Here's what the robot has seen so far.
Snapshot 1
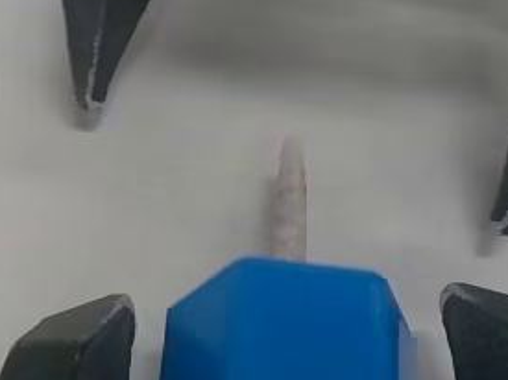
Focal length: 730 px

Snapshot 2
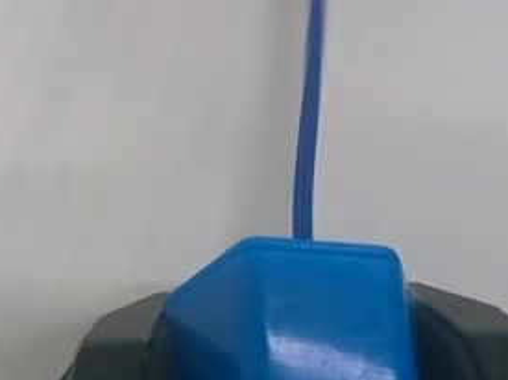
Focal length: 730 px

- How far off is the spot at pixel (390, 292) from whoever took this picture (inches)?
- 3 inches.
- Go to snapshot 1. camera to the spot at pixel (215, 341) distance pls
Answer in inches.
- 3 inches.
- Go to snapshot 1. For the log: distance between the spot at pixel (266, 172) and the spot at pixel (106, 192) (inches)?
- 1 inch.
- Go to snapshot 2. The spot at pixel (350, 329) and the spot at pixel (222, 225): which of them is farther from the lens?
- The spot at pixel (222, 225).
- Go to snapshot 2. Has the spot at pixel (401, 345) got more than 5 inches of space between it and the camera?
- Nope.
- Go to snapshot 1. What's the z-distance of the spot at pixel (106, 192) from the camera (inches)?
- 5 inches.
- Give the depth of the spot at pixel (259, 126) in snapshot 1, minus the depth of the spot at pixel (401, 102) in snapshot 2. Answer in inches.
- 1 inch.
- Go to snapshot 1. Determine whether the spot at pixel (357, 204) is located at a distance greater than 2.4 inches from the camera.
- Yep.
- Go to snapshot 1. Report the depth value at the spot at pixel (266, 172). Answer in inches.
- 5 inches.
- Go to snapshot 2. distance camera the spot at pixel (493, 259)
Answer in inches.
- 4 inches.
